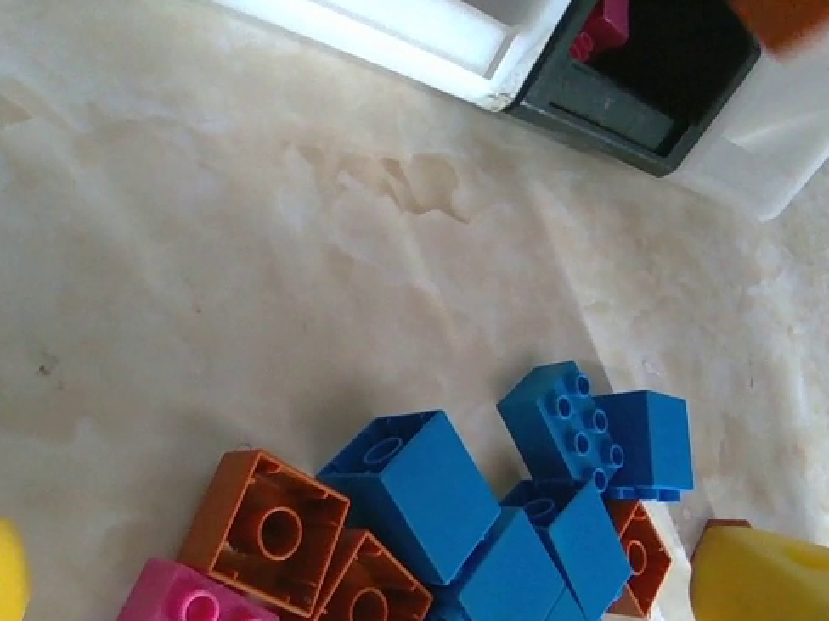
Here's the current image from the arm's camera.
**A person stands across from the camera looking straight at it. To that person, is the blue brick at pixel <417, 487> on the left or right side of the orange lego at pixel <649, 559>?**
right

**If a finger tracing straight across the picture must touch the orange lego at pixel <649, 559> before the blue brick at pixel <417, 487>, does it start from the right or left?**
right

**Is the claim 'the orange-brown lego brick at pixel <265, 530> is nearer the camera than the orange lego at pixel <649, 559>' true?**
yes

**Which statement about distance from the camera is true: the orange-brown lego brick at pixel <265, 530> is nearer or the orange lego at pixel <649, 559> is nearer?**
the orange-brown lego brick is nearer

